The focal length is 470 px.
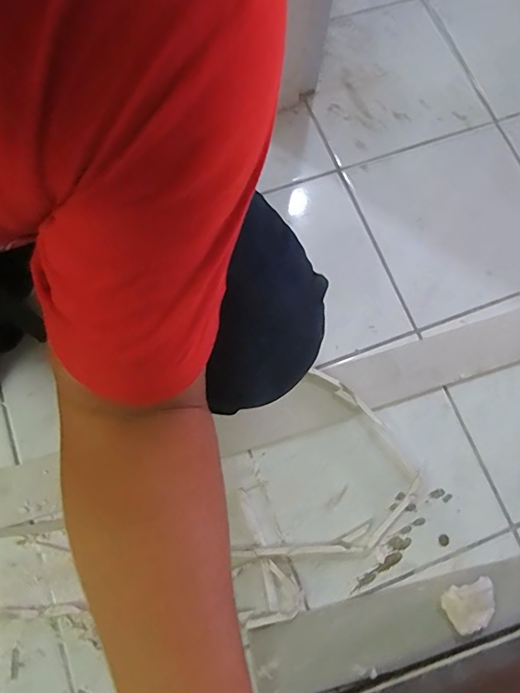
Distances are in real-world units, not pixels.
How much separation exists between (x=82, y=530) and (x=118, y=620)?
0.167ft

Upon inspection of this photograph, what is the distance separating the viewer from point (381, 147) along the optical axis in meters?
0.782

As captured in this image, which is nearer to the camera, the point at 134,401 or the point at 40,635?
the point at 134,401

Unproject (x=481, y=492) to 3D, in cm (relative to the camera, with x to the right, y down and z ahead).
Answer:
(30.6, 20.1, 64.6)

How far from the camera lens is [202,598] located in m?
0.246

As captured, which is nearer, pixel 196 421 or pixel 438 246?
pixel 196 421

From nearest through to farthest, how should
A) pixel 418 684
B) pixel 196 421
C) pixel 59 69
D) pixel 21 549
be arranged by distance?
pixel 59 69 < pixel 196 421 < pixel 418 684 < pixel 21 549

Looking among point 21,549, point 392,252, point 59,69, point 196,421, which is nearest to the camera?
point 59,69

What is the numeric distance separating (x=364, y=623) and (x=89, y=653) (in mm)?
342

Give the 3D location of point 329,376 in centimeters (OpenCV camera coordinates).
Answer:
(9.8, 4.2, 65.7)

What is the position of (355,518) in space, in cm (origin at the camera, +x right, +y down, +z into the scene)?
(12.7, 23.0, 62.5)

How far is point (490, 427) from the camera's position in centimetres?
67.0

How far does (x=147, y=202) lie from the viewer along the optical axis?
0.170 metres

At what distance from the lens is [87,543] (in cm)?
25.8

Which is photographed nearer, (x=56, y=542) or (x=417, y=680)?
(x=417, y=680)

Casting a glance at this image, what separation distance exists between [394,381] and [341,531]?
0.721 ft

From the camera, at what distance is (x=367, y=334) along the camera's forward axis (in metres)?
0.707

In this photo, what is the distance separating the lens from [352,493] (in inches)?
25.05

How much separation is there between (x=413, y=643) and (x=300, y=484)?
233 mm

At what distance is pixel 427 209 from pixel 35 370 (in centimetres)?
65.5

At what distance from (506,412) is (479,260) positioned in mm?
242

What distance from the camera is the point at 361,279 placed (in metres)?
0.727

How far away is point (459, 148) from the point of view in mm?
797
